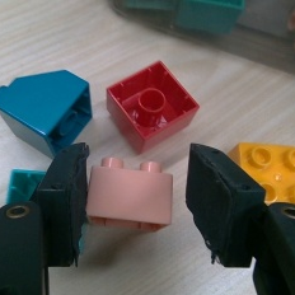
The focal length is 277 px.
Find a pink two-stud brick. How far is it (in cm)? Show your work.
Pixel: (131, 194)
Endpoints: (88, 190), (172, 198)
Apparent size = sqrt((172 - 88)**2 + (198 - 190)**2) = 84 px
Actual size ~ 2.7 cm
Distance = focal length * actual size / apparent size = 277 * 2.7 / 84 = 8.9 cm
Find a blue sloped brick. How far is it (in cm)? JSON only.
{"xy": [42, 108], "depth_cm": 11.6}
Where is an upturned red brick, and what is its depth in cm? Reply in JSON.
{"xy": [151, 106], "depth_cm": 13.7}
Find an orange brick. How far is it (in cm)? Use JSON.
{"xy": [277, 174], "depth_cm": 12.0}
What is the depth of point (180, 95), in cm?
13.4
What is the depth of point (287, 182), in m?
0.119
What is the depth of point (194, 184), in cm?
9.3
